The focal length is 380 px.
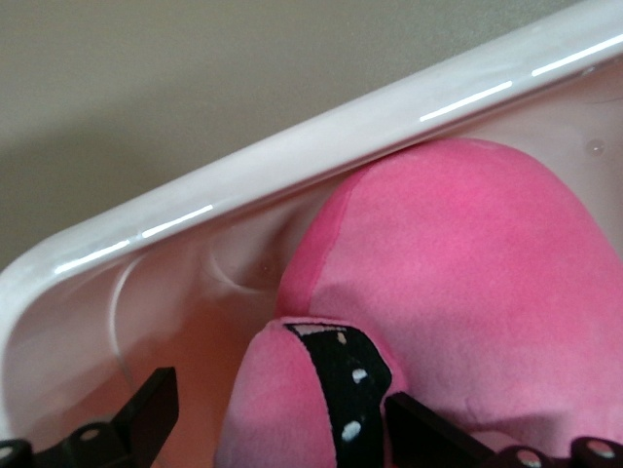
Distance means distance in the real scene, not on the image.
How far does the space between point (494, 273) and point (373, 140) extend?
73 mm

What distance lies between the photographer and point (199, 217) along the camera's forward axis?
0.333 ft

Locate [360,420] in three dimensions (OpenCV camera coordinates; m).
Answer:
(0.015, 0.058, 0.118)

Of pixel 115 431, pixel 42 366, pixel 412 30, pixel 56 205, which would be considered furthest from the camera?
pixel 56 205

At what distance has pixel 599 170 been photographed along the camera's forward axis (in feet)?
0.68

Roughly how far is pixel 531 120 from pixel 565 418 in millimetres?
154

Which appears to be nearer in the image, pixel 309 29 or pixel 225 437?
pixel 225 437

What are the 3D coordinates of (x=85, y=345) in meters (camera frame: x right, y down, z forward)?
(-0.090, 0.043, 0.147)

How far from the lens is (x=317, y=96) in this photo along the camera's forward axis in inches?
8.29

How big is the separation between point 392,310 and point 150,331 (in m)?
0.12

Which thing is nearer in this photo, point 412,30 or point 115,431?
point 115,431

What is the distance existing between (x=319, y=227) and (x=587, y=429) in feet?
0.36

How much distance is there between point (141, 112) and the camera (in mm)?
221

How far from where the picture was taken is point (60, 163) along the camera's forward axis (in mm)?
232

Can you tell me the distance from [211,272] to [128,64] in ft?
0.43

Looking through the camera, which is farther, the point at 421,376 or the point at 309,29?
the point at 309,29

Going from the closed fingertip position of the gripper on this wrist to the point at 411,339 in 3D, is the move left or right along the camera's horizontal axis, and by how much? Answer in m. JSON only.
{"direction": "right", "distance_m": 0.044}

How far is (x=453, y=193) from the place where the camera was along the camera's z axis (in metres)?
0.14

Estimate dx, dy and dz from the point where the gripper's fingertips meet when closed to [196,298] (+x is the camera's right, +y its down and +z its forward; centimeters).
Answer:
(-5.8, -2.3, 5.7)

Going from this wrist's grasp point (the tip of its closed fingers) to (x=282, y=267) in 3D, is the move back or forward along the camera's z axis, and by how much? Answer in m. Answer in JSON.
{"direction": "forward", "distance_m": 0.063}

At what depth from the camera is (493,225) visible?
5.38 inches

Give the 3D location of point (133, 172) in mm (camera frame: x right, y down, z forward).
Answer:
(-110, -39, 229)

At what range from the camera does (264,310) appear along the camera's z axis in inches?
9.20

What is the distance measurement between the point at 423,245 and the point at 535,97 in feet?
0.43

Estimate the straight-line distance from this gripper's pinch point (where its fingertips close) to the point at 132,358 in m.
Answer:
0.07

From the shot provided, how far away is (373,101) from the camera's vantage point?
3.56 inches

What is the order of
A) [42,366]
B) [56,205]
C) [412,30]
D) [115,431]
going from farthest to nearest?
[56,205]
[412,30]
[42,366]
[115,431]
